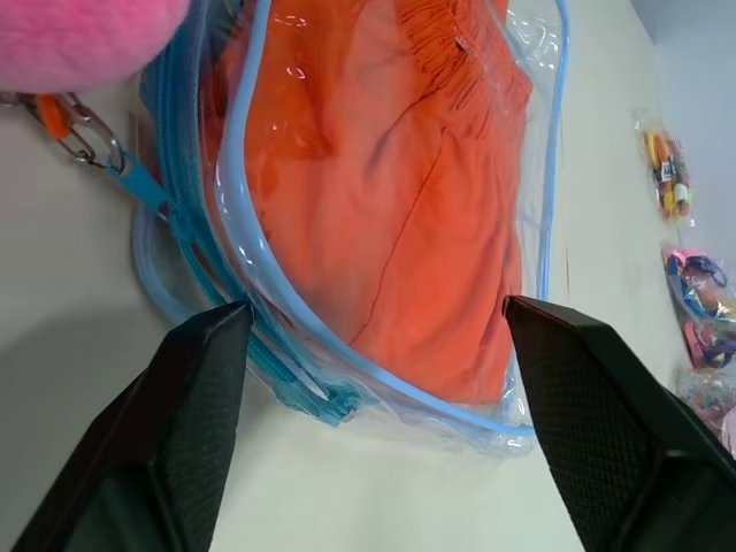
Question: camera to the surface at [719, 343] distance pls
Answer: 20.4 inches.

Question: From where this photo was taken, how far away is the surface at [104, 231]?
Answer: 4.2 inches.

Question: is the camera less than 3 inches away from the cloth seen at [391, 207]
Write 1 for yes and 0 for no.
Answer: 0

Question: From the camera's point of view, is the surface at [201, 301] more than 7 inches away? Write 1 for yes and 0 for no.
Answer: 0

